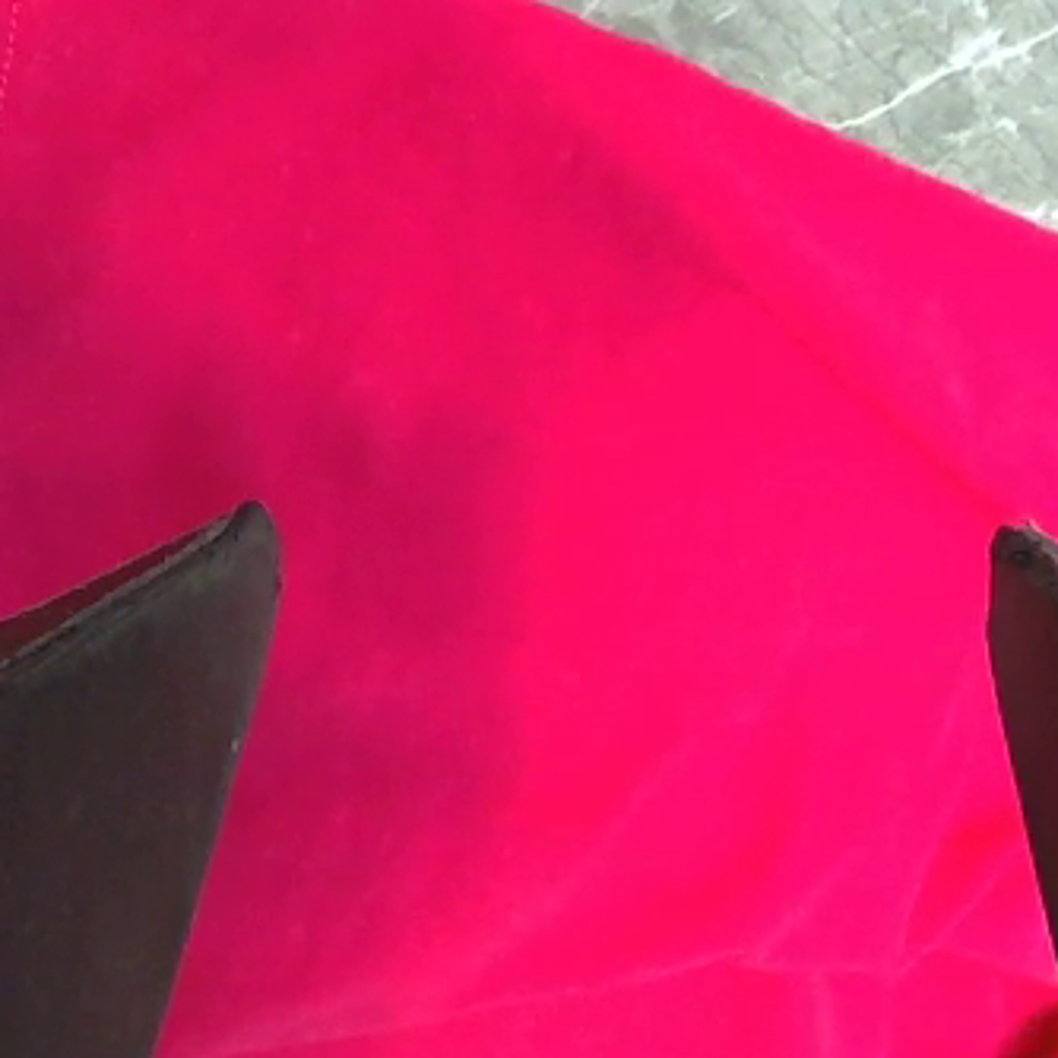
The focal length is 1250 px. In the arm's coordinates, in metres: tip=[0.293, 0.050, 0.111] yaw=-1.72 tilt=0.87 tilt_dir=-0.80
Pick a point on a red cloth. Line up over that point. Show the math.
Red cloth: at (641, 407)
Where the gripper would land: (339, 395)
Offset right in the picture ≈ 0.064 m
Offset up in the picture ≈ -0.011 m
Picture right, in the arm's axes = (cos(yaw), sin(yaw)) = (cos(-1.72), sin(-1.72)) = (-0.149, -0.989)
Picture up, in the arm's axes = (-sin(yaw), cos(yaw)) = (0.989, -0.149)
Move = offset right × picture right + offset up × picture up = 0.064 × (-0.149, -0.989) + (-0.011) × (0.989, -0.149) = (-0.020, -0.062) m
Target = tip + move = (0.293, 0.050) + (-0.020, -0.062) = (0.273, -0.012) m
Distance to move = √((-0.020)² + (-0.062)²) = 0.065 m
Lined up to begin with (within 0.02 m)? 0.065 ≥ 0.02, so no
